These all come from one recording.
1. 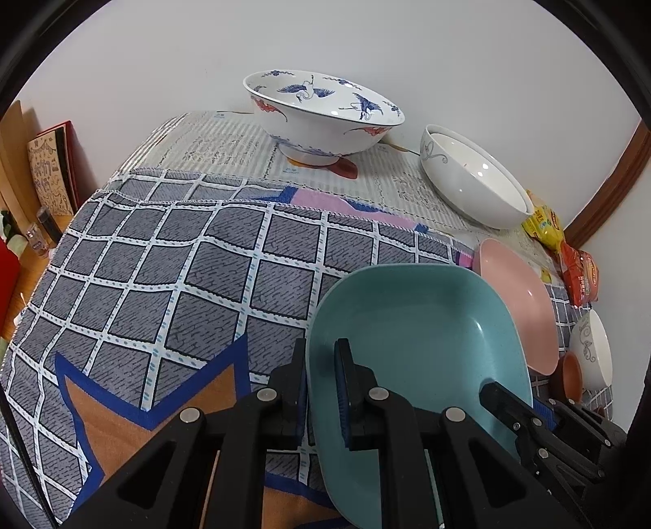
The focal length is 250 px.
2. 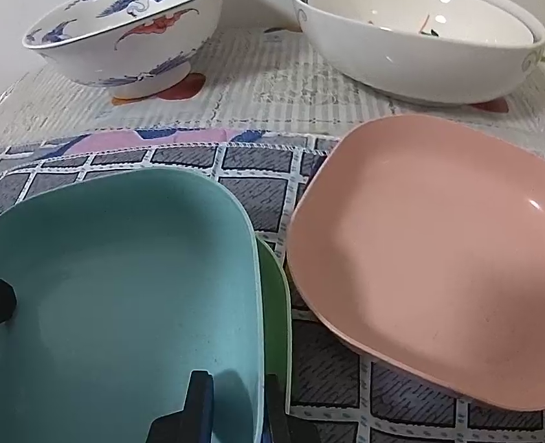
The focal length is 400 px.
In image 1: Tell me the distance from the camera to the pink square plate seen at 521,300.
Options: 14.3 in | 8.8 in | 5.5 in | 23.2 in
8.8 in
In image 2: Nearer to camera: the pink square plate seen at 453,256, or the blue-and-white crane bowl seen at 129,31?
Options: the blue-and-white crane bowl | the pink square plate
the pink square plate
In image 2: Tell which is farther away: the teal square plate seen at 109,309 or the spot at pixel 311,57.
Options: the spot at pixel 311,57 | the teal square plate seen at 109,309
the spot at pixel 311,57
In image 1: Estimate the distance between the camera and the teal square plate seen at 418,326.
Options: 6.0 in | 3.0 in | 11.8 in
6.0 in
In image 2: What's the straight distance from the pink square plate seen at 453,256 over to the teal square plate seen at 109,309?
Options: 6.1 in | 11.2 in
6.1 in
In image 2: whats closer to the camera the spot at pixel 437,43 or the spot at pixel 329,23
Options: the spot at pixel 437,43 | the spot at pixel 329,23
the spot at pixel 437,43
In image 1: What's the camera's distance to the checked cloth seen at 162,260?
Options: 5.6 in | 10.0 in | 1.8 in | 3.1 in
5.6 in
